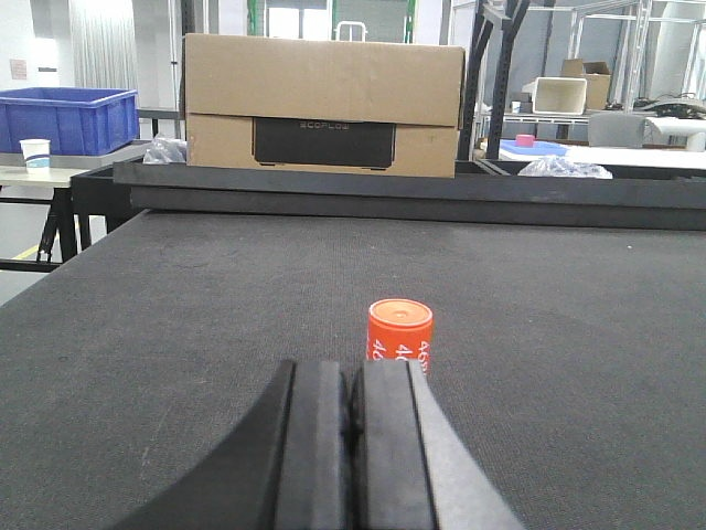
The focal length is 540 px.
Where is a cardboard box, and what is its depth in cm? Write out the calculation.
Location: (323, 104)
Endpoints: (185, 99), (458, 112)
Apparent span = sqrt((458 - 185)^2 + (112 - 99)^2) = 273 px
True span: about 43.9 cm
Distance from the camera = focal length * true span / apparent span = 540 * 43.9 / 273 = 86.8 cm
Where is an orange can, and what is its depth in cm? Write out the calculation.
Location: (399, 335)
Endpoints: (367, 330), (431, 337)
Apparent span = sqrt((431 - 367)^2 + (337 - 330)^2) = 64 px
True span: about 4.4 cm
Distance from the camera = focal length * true span / apparent span = 540 * 4.4 / 64 = 37.1 cm
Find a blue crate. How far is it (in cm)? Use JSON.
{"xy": [68, 120], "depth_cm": 129.2}
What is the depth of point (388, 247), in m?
0.767
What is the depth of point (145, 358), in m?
0.450
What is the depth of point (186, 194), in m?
0.882
